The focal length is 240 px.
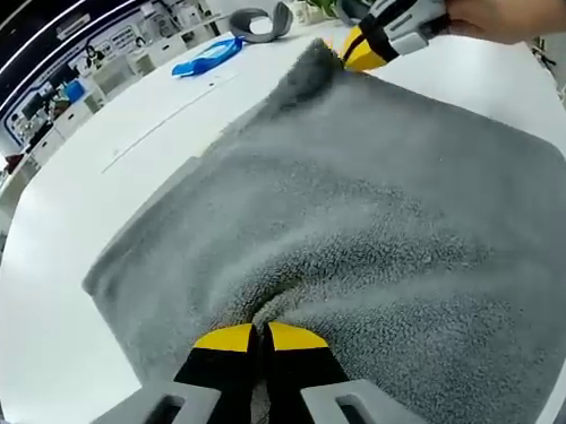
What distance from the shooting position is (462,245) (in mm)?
112

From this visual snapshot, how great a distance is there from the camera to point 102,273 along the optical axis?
0.155 m

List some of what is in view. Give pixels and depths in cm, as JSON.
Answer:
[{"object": "white table", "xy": [87, 189], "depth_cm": 27.5}, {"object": "grey towel", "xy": [392, 223], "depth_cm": 13.1}]

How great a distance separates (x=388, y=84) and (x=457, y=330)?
24.8 cm

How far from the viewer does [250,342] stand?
3.48 inches

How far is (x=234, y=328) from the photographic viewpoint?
9.5 cm

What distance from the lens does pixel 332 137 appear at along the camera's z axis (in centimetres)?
19.1

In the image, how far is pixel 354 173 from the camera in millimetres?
161

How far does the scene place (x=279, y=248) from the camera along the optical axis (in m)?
0.135

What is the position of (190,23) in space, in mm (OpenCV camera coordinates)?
(-1215, -2605, 2340)

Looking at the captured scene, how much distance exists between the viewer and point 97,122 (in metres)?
0.512

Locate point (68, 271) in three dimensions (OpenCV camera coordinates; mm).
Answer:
(-242, 68, 184)

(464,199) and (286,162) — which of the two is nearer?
(464,199)

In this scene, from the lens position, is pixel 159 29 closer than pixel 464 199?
No

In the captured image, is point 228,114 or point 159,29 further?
point 159,29

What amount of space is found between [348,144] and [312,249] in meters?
0.098

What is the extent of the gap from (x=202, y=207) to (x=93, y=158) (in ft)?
1.162

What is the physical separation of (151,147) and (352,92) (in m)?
0.261
